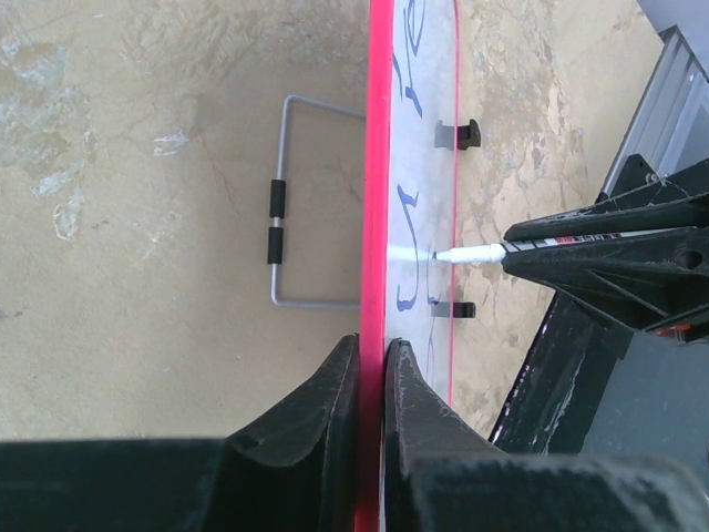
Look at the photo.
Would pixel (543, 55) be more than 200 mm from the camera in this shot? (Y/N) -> Y
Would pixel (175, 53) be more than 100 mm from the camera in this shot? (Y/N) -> Y
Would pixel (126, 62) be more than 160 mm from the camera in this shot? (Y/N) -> Y
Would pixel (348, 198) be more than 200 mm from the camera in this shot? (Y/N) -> Y
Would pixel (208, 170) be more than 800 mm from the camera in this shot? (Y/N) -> N
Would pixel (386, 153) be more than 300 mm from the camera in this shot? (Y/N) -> N
